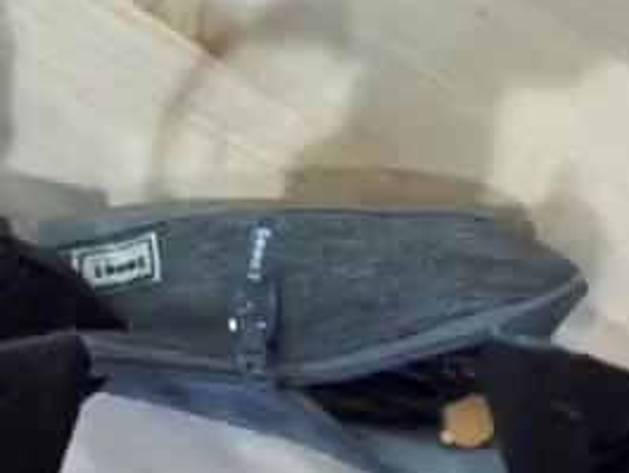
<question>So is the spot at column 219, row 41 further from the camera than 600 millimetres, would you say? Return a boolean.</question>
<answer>False</answer>
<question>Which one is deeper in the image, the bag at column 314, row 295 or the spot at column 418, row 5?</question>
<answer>spot at column 418, row 5</answer>
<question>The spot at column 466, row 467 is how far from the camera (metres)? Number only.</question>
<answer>0.339</answer>
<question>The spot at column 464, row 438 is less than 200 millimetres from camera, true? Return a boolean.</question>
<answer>False</answer>
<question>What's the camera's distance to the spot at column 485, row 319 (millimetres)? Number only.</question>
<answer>300</answer>
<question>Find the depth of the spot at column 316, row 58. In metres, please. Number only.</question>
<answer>0.372</answer>
